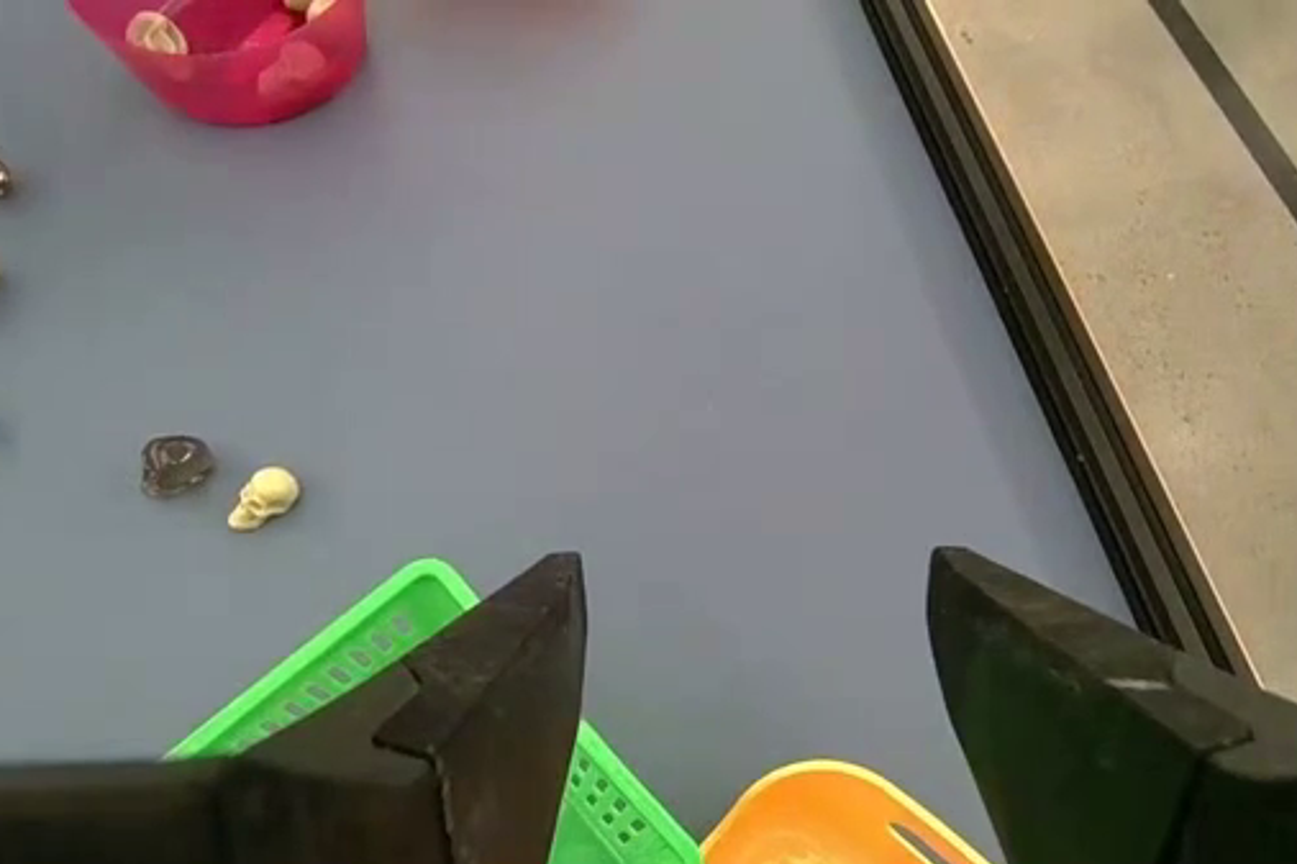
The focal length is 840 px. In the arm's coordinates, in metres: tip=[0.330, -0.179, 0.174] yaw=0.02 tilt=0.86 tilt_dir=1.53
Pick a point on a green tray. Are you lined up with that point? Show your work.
Green tray: pixel (624, 862)
Where the gripper would land if lowered straight down: (666, 780)
Error right in the picture: about -0.012 m
Error up in the picture: about -0.024 m
Picture right, in the arm's axes = (cos(yaw), sin(yaw)) = (cos(0.02), sin(0.02)) = (1.000, 0.020)
Picture up, in the arm's axes = (-sin(yaw), cos(yaw)) = (-0.020, 1.000)
Move = error right * picture right + error up * picture up = -0.012 * (1.000, 0.020) + (-0.024) * (-0.020, 1.000) = (-0.012, -0.024) m
Goal = tip + move = (0.330, -0.179) + (-0.012, -0.024) = (0.318, -0.203) m
Length of the move = sqrt((-0.012)^2 + (-0.024)^2) = 0.027 m
Lined up (within 0.02 m)? 0.027 >= 0.02, so no
